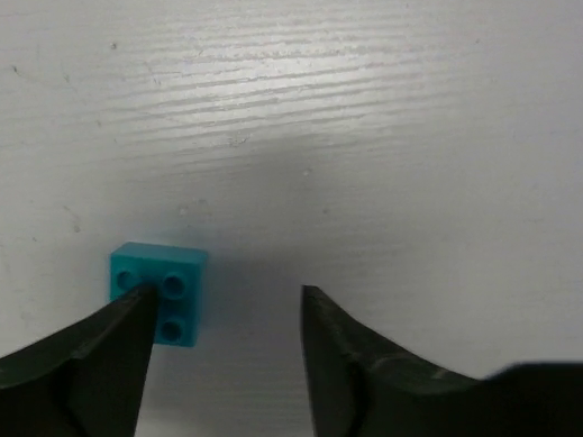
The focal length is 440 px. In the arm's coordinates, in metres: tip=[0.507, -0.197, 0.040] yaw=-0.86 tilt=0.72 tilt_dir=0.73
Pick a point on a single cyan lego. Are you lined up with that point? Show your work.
Single cyan lego: pixel (184, 307)
Going straight down, the gripper lands at: (229, 282)
Offset right in the picture ≈ -0.014 m
Offset up in the picture ≈ -0.004 m
Picture right, in the arm's axes = (cos(yaw), sin(yaw)) = (cos(-0.86), sin(-0.86)) = (0.652, -0.758)
Picture up, in the arm's axes = (-sin(yaw), cos(yaw)) = (0.758, 0.652)
Move = offset right * picture right + offset up * picture up = -0.014 * (0.652, -0.758) + (-0.004) * (0.758, 0.652) = (-0.012, 0.008) m
Goal = tip + move = (0.507, -0.197) + (-0.012, 0.008) = (0.495, -0.189) m
Distance to move = sqrt((-0.012)^2 + 0.008^2) = 0.014 m
Lined up (within 0.02 m)? 0.014 < 0.02, so yes
